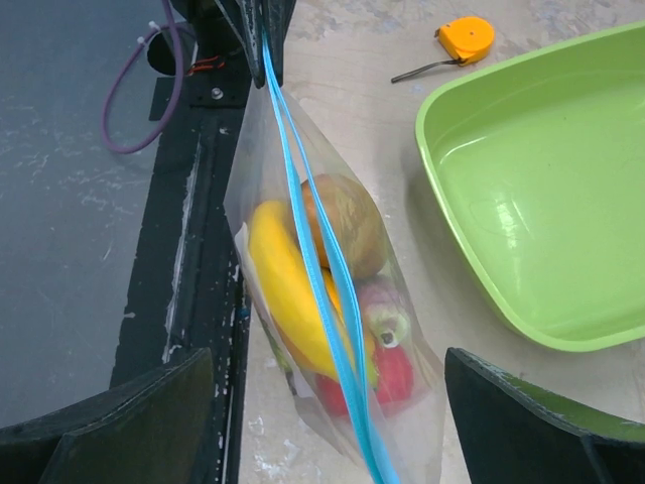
> Can you tell how far the spot at pixel (216, 417) is from the camera? [centimeters]
39.7
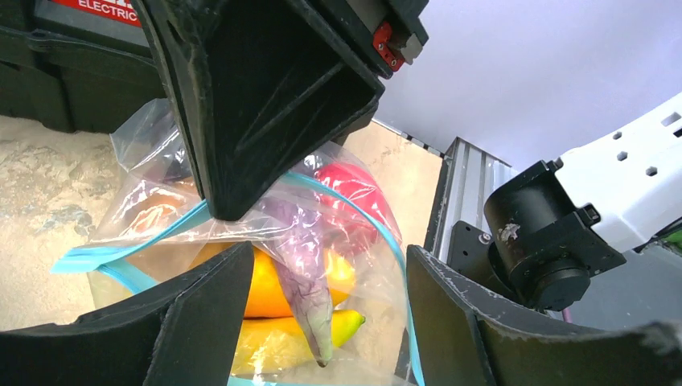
> Can you tell how far the spot at pixel (403, 139) is from the camera? [centimeters]
51.8
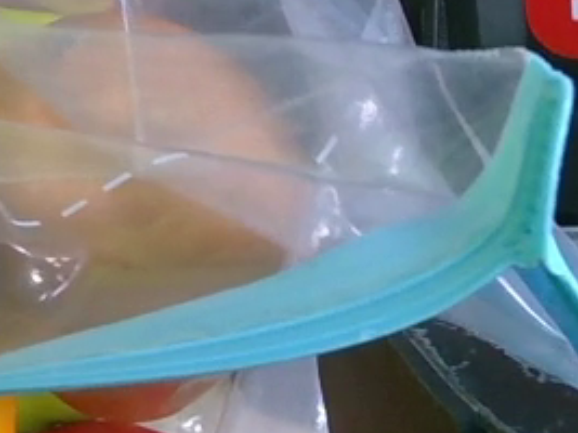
> Can you tell how far the spot at pixel (485, 40) is from the camera? [centimeters]
23.9
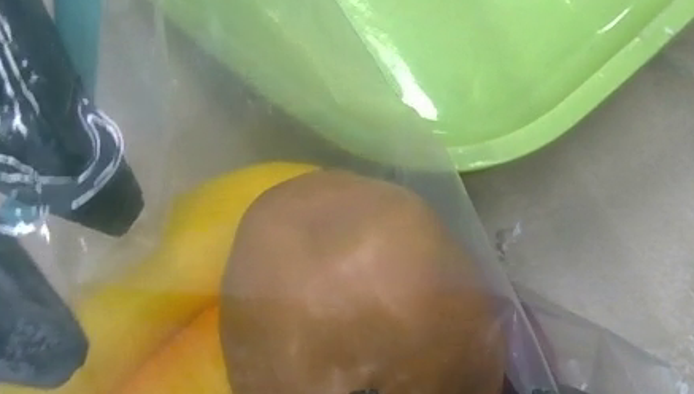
> Can you tell how far the spot at pixel (391, 40) is from the camera? [centimeters]
30.0
